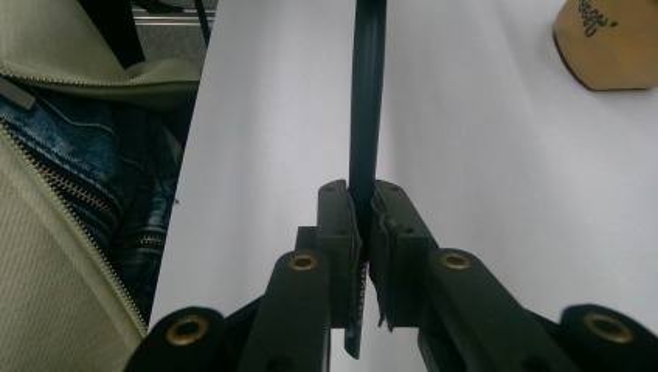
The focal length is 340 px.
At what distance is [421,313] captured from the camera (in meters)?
0.077

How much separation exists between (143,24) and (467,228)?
1361 millimetres

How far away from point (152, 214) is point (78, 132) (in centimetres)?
6.5

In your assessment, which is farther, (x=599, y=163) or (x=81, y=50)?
(x=81, y=50)

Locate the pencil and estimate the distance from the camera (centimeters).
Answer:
(368, 99), 8.6 centimeters

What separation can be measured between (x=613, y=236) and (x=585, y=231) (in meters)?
0.014

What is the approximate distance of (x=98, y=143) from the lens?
0.198 metres

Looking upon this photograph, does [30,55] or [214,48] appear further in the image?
[214,48]

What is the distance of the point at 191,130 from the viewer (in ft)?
0.661

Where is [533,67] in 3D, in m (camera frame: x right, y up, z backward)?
(0.141, 0.082, -0.231)

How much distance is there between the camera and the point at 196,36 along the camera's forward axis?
1153 millimetres

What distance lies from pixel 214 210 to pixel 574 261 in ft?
0.616

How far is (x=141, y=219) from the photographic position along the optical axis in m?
0.220

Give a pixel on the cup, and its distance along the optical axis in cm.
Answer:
[613,42], 19.7 cm

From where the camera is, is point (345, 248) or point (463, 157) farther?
point (463, 157)

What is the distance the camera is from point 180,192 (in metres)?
0.183

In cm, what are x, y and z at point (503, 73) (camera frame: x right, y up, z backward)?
(11.9, 7.6, -22.7)

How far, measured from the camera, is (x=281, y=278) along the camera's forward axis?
0.065 metres

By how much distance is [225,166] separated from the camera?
192mm
